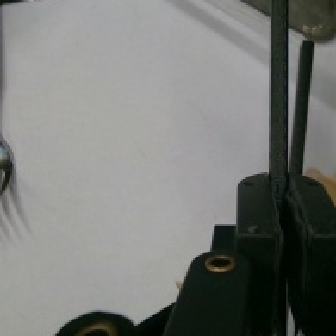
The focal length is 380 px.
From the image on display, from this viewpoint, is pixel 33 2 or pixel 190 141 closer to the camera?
pixel 190 141

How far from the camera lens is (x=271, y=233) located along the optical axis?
0.073m

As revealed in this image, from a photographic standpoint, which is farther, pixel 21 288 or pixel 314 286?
pixel 21 288

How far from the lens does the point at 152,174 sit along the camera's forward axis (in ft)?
0.636

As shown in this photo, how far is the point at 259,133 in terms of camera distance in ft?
0.610

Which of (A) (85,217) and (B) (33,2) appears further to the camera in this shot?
(B) (33,2)

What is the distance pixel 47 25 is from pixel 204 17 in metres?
0.116

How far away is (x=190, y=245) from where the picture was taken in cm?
16.8

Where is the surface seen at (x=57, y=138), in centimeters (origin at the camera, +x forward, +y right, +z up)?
(22.7, -6.0, 1.6)

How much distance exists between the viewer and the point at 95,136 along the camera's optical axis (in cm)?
21.9

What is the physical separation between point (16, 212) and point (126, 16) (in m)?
0.147

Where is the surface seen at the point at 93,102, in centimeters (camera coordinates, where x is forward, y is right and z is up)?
(23.3, -4.2, 3.8)

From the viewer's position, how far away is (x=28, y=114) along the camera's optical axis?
24.4 cm

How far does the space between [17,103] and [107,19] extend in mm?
82

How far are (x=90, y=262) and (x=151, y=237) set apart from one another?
3.0 centimetres

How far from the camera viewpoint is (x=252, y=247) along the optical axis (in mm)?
73

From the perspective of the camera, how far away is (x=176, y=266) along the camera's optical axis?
0.543 feet
